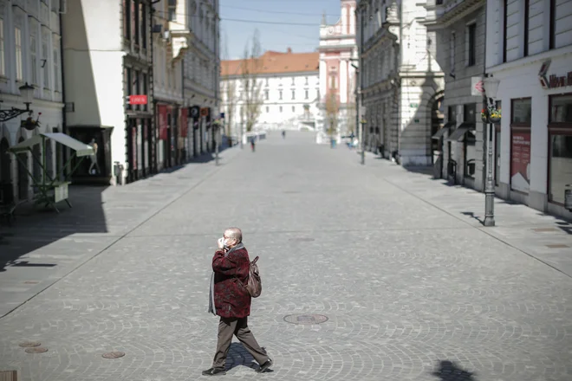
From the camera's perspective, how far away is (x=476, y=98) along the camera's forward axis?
2791 cm

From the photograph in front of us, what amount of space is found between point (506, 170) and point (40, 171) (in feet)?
53.8

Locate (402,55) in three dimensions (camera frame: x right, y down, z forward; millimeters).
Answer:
(7166, -8285, 44781)

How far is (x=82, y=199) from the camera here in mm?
25422

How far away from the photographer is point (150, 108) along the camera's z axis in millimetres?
37344

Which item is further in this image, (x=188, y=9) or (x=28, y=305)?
(x=188, y=9)

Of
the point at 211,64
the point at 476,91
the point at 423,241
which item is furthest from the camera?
the point at 211,64

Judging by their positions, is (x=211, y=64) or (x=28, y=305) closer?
(x=28, y=305)

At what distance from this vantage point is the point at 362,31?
6662 centimetres

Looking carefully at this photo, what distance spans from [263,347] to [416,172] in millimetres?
31270

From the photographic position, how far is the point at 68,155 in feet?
98.7

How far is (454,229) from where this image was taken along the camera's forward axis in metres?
17.8

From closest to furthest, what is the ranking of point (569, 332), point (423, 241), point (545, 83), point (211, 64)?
point (569, 332), point (423, 241), point (545, 83), point (211, 64)

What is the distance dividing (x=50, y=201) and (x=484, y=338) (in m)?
15.9

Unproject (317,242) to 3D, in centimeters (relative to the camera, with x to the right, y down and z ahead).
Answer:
(69, 115, 1599)

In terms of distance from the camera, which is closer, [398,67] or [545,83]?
[545,83]

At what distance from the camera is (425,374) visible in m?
7.45

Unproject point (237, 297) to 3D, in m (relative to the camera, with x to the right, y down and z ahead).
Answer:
(-0.49, 1.08, 7.36)

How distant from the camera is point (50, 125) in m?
27.9

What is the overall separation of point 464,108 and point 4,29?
705 inches

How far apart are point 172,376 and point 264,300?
3421mm

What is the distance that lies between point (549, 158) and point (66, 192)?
1426cm

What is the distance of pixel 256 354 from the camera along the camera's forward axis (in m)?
7.54
